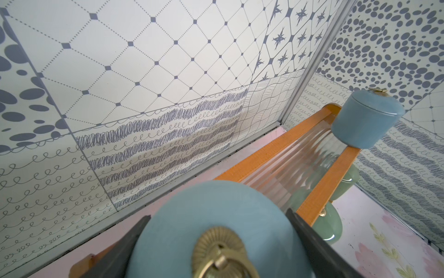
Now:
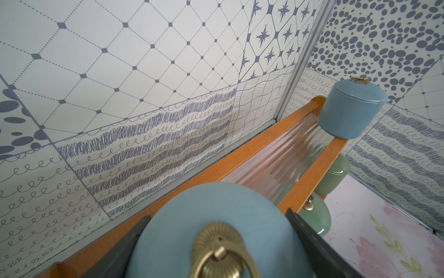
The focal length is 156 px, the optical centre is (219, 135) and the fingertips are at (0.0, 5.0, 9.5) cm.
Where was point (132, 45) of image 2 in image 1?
[157, 41]
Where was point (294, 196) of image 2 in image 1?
[312, 202]
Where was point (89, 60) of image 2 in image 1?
[115, 52]
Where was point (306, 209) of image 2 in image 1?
[320, 215]
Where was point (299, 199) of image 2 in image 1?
[317, 205]
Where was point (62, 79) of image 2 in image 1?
[88, 70]
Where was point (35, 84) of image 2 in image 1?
[62, 73]
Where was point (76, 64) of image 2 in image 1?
[103, 56]
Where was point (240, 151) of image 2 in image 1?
[258, 154]
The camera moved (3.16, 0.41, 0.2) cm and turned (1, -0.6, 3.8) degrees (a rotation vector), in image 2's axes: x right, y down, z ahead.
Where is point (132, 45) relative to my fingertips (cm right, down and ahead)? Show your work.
Same point in image 1: (157, 41)
Lens distortion: small
Without the rotation = (157, 41) rotated by (-1, 0.6, -3.8) degrees = (154, 49)
Parallax in x = 154 − 132 = 22 px
Pixels from centre = 154 − 219 = -65 px
Depth = (focal length × move right − pixels from centre × move ahead) / parallax = (156 × 3.16 − (-65) × 0.2) / 22 = (492.96 − (-13)) / 22 = 505.96 / 22 = 23.0 cm
Right of the camera ≈ -12.7 cm
Down from the camera ≈ -12.3 cm
Offset = (right, down, depth) − fingertips = (-12.7, -12.3, 23.0) − (0.0, 5.0, 9.5) = (-12.7, -17.3, 13.5) cm
If I closed now, would that point be between the fingertips? no
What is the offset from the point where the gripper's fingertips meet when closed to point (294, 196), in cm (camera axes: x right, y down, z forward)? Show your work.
Same point in image 1: (312, 202)
Lens distortion: small
Without the rotation = (312, 202) rotated by (-1, 0.6, -3.8) degrees = (319, 199)
Parallax in x = 319 − 294 = 25 px
Pixels from centre = 319 − 219 = 100 px
Depth = (focal length × move right − pixels from centre × move ahead) / parallax = (156 × 3.16 − 100 × 0.2) / 25 = (492.96 − 20) / 25 = 472.96 / 25 = 18.9 cm
Right of the camera ≈ 9.1 cm
Down from the camera ≈ 7.0 cm
Offset = (right, down, depth) − fingertips = (9.1, 7.0, 18.9) − (0.0, 5.0, 9.5) = (9.1, 2.0, 9.4) cm
If I closed now, would that point be between the fingertips? no
